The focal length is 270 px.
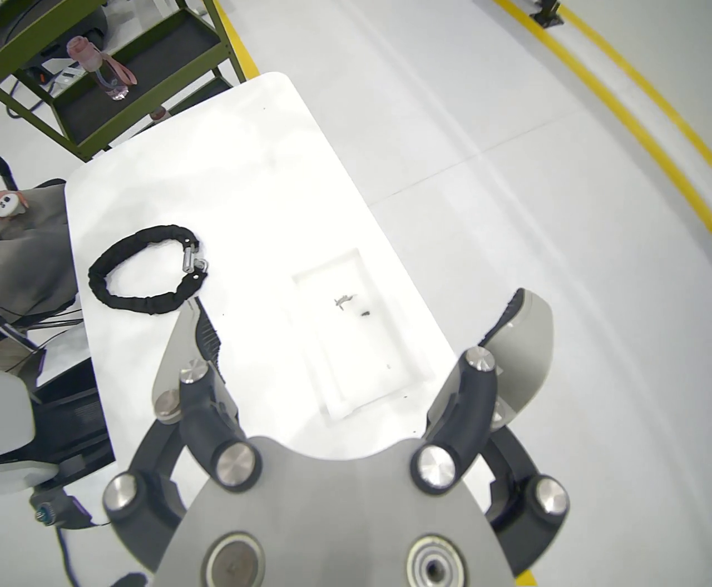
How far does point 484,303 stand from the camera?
102.6 centimetres

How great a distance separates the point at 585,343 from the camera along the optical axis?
0.960 metres

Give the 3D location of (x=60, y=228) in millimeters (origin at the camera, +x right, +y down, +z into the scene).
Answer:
(-780, -153, 690)

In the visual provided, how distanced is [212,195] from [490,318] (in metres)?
1.015

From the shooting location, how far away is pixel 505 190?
1.127m

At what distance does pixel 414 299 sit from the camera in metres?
0.449

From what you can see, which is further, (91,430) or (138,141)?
(91,430)

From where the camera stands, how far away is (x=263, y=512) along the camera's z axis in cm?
5.0

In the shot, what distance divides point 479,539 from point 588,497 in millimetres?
1372

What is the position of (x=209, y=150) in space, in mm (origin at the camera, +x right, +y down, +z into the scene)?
(-292, -291, 568)

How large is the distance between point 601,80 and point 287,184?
6.304ft

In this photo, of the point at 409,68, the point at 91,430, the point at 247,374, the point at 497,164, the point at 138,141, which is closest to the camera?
the point at 247,374

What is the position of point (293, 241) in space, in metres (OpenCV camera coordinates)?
(-0.094, -0.079, 0.500)

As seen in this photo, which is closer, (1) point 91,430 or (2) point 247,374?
(2) point 247,374

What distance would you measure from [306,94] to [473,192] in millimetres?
956

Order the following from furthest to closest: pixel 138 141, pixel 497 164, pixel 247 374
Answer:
pixel 497 164
pixel 138 141
pixel 247 374

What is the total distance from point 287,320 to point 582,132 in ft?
5.464

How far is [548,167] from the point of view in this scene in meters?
1.142

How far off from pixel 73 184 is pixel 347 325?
28.26 inches

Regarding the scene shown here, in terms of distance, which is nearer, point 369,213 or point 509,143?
point 369,213

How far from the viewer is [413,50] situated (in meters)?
1.349

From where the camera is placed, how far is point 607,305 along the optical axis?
98.5cm

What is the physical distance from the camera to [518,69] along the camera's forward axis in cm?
129.3
